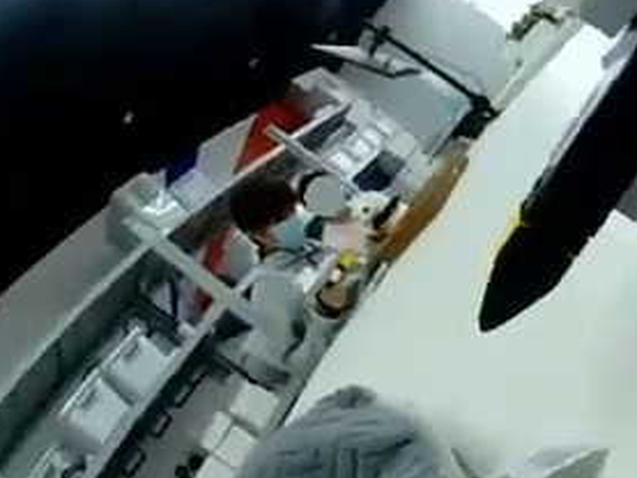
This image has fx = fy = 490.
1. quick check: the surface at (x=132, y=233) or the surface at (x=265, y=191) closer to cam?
The surface at (x=265, y=191)
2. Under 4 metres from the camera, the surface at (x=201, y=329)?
Yes
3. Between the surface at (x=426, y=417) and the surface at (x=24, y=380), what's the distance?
2.28 metres
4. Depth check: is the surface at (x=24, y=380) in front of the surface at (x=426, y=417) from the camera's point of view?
No
